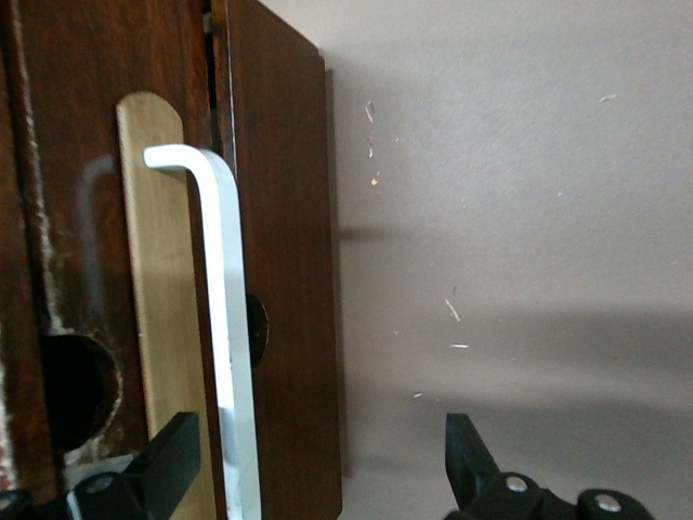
please estimate depth for the white handle at (226, 326)
Answer in a sentence. The camera sees the white handle at (226, 326) at a depth of 14.7 cm.
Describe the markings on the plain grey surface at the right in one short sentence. The grey surface is scattered with small, pale flecks.
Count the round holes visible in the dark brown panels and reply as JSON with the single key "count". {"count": 2}
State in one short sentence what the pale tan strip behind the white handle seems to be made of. The pale tan strip seems to be made of wood.
